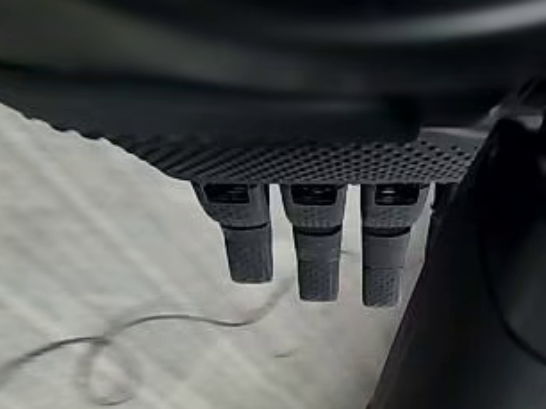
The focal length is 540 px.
**Quick one: how much further out is the spot at pixel (463, 147) than the spot at pixel (355, 50) (centimeters)? Digits only.**
3.1

**Quick one: how much further out is the spot at pixel (113, 386) than the spot at pixel (388, 217) (centimeters)? Digits only.**
77.2

**depth from camera for the spot at pixel (145, 181)
In centimeters, please. Digits only.**
93.9

**Work out how far the spot at pixel (355, 50) is from the spot at pixel (38, 354). In centimeters, please. Digits only.**
89.9

**How far into the scene is the spot at pixel (38, 354), counting from the camera (centimeters)? Digits only.**
84.4

**Looking at this photo, what's the depth of the spot at pixel (124, 170) (centimeters)? Digits only.**
90.6

**How far apart are the spot at pixel (124, 170) and the spot at pixel (463, 147) in real space, point to point (centimeters)? Digits only.**
86.1

